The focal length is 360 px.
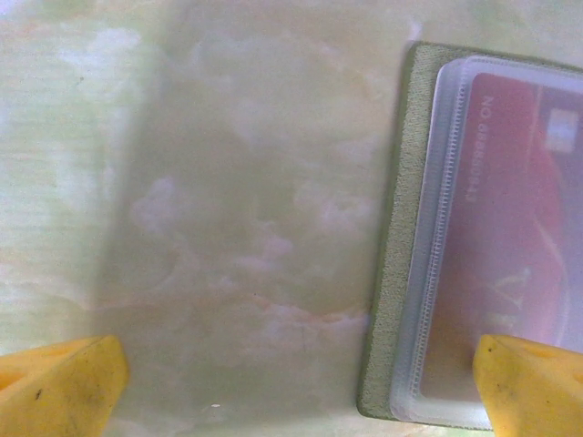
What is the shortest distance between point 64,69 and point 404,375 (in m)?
0.119

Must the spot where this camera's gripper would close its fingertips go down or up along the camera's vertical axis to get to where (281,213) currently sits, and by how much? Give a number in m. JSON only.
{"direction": "up", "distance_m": 0.031}

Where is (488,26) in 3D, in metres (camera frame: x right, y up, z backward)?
(0.057, 0.055, -0.102)

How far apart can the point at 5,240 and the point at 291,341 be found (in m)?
0.077

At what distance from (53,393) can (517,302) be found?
111 mm

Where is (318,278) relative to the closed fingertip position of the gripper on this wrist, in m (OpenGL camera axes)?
(0.006, 0.013, -0.004)

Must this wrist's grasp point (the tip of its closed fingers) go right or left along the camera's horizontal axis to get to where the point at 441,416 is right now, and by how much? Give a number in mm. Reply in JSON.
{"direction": "right", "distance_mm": 40}

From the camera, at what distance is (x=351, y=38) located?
9.6cm

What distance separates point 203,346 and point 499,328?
80 millimetres

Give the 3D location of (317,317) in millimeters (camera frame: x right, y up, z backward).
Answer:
(7, -28, -100)

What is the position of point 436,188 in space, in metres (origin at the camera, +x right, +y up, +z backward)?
(0.037, 0.008, -0.092)

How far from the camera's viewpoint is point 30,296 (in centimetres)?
8.9

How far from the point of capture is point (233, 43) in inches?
3.62

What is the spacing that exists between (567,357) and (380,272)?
1.76 inches

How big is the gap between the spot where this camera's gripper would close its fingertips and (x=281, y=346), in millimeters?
8

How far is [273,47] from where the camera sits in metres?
0.093

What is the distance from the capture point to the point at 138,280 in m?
0.093

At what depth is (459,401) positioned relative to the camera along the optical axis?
97mm

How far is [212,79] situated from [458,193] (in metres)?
0.070

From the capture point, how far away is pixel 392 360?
0.102 metres

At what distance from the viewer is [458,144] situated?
0.092m

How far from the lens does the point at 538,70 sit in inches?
3.73
